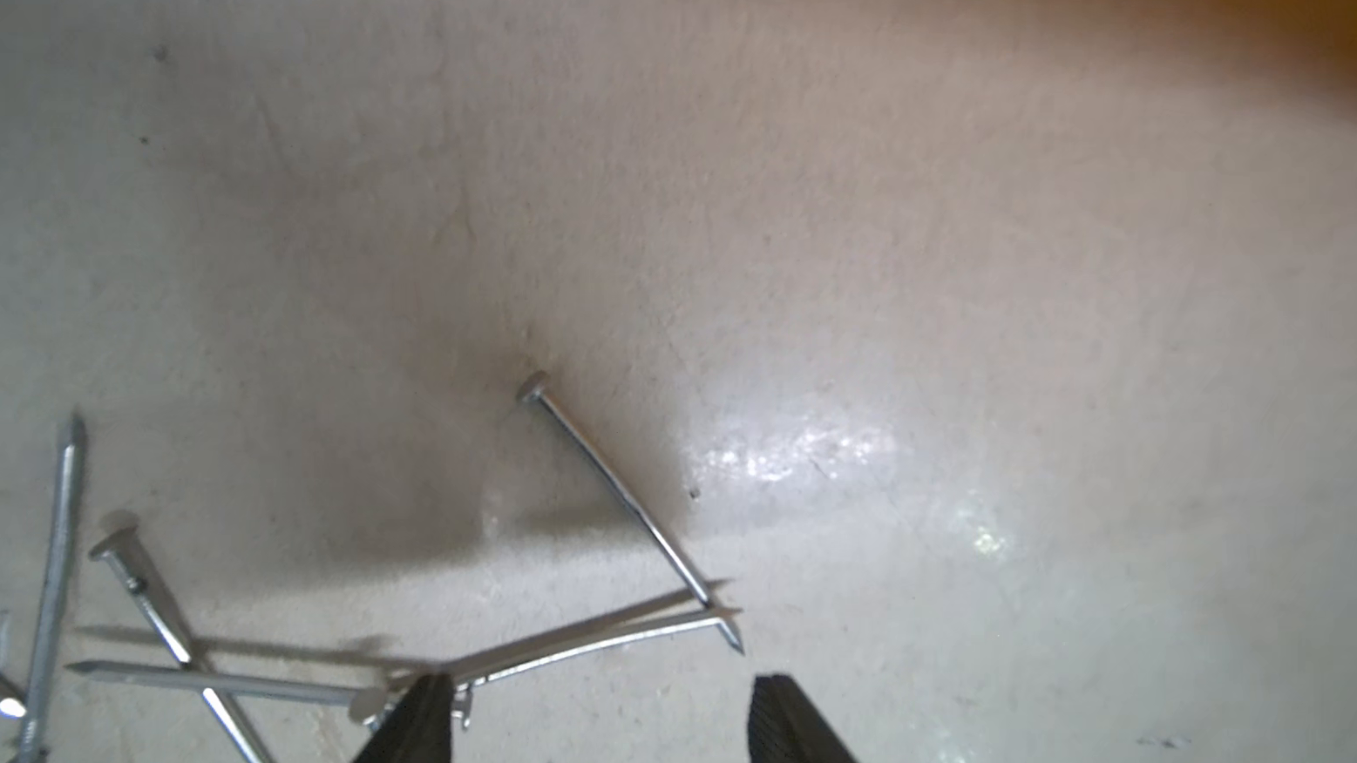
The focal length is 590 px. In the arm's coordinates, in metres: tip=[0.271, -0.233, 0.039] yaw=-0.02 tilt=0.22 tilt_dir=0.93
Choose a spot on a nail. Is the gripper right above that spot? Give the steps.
Nail: at (534, 393)
Where the gripper would land: (597, 597)
Error right in the image ≈ -0.011 m
Error up in the image ≈ 0.043 m
Image right, in the arm's axes = (cos(yaw), sin(yaw)) = (cos(-0.02), sin(-0.02)) = (1.000, -0.020)
Image up, in the arm's axes = (-sin(yaw), cos(yaw)) = (0.020, 1.000)
Move = error right × image right + error up × image up = -0.011 × (1.000, -0.020) + 0.043 × (0.020, 1.000) = (-0.010, 0.043) m
Goal = tip + move = (0.271, -0.233) + (-0.010, 0.043) = (0.261, -0.190) m
Distance to move = √((-0.010)² + 0.043²) = 0.044 m
Lined up (within 0.02 m)? 0.044 ≥ 0.02, so no
